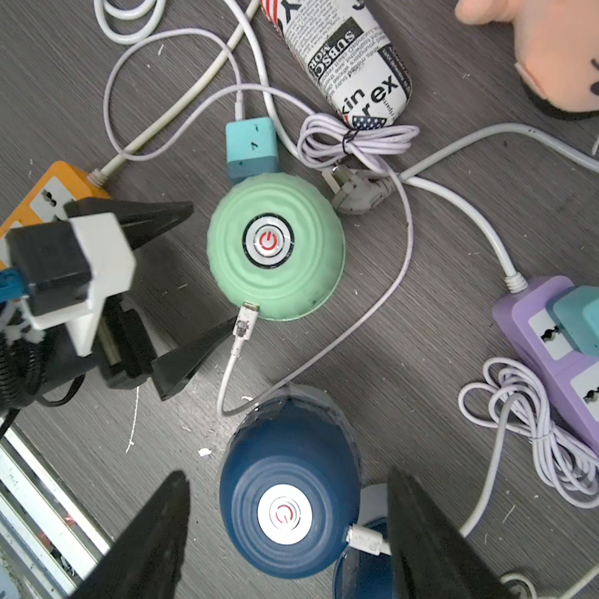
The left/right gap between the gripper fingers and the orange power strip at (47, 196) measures 21.5 cm to the left.
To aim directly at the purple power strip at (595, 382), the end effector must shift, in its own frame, down.
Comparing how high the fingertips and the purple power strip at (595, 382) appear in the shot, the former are lower.
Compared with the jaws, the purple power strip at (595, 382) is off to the right.
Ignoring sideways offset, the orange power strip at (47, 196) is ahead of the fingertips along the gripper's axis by 24.2 cm.
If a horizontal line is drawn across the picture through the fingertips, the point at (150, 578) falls below it.
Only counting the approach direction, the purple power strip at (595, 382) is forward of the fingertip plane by 13.6 cm.
